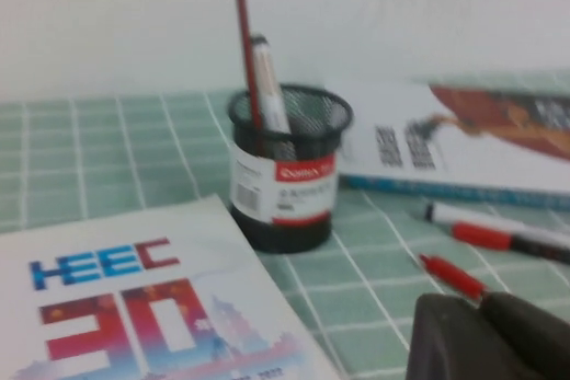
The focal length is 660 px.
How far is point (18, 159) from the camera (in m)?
0.63
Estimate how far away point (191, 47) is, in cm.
73.6
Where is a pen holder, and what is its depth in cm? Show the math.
Position in the image: (283, 172)
Edge pixels: (290, 84), (290, 252)
Size in pixels = 252 − 84 = 168 px
True size ≈ 13.1 cm
Distance = focal length × true size ÷ size in pixels = 660 × 13.1 ÷ 168 = 51.5 cm
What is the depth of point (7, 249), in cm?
47.5
